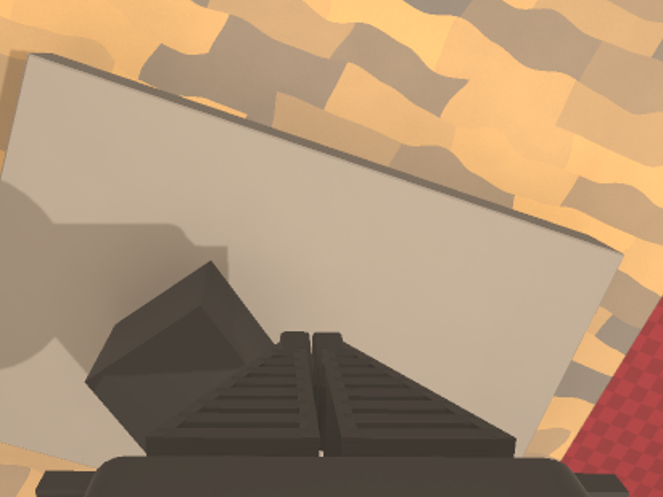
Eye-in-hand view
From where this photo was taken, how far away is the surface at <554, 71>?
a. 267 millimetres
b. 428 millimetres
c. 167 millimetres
a.
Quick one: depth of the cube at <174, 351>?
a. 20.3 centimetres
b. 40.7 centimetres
a.
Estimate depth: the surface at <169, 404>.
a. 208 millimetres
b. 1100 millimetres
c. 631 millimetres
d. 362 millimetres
a.
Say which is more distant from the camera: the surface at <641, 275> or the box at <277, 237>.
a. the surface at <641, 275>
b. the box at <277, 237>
a.
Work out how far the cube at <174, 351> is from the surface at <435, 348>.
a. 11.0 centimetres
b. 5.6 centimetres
a.
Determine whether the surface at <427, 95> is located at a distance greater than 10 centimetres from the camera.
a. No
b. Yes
b.
